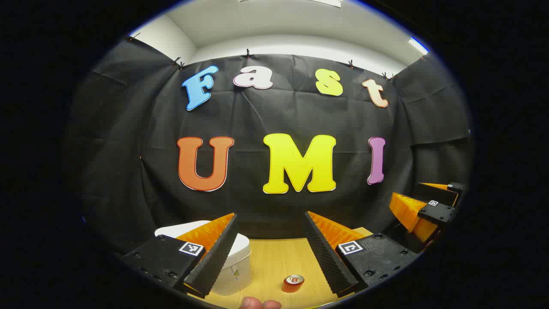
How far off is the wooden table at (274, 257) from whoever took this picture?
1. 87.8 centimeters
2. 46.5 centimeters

2

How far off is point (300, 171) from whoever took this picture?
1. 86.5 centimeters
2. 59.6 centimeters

2

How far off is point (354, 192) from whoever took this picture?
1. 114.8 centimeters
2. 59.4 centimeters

2

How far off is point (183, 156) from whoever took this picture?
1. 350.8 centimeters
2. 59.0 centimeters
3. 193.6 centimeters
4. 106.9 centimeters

2

